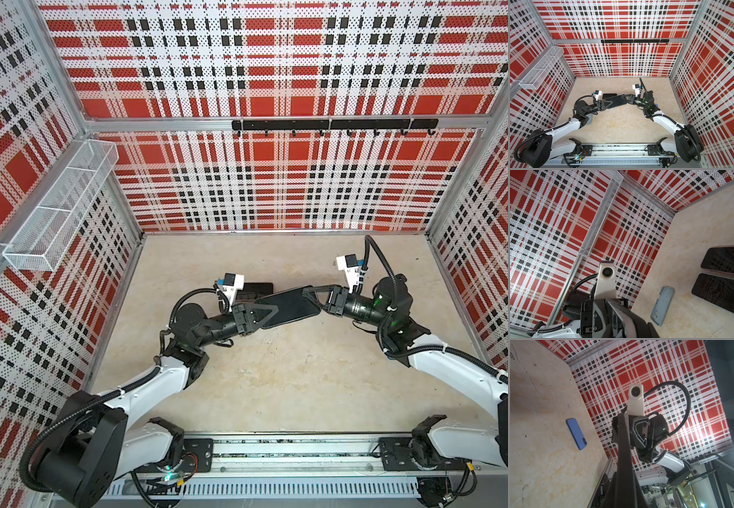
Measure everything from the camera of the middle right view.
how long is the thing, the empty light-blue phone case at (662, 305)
~15.3 centimeters.
